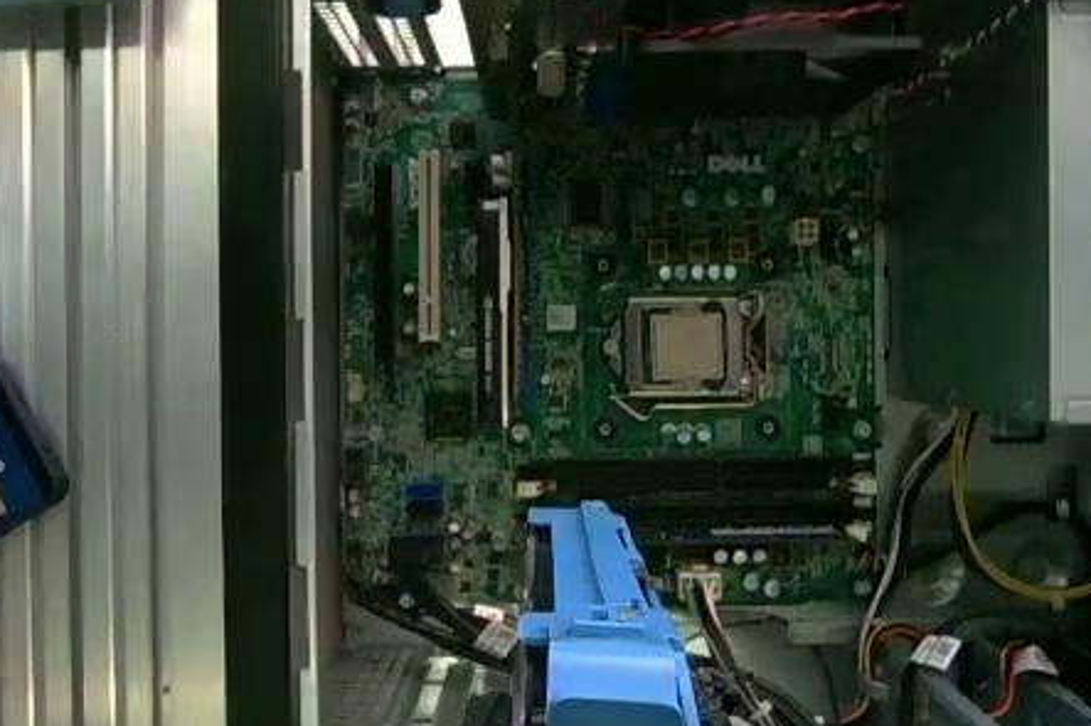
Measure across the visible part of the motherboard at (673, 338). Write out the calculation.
Actual span ≈ 24.3 cm
Edge pixels: (346, 338), (875, 338)
Span in the image = 875 − 346 = 529 px
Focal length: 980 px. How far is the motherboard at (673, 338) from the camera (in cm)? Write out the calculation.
Depth = focal length × actual span ÷ span in the image = 980 × 24.3 ÷ 529 = 45.0 cm
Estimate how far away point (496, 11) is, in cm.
36.2
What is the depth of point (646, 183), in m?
0.447
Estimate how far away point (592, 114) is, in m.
0.443
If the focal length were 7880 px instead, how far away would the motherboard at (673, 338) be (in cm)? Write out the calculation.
Depth = focal length × actual span ÷ span in the image = 7880 × 24.3 ÷ 529 = 362.0 cm
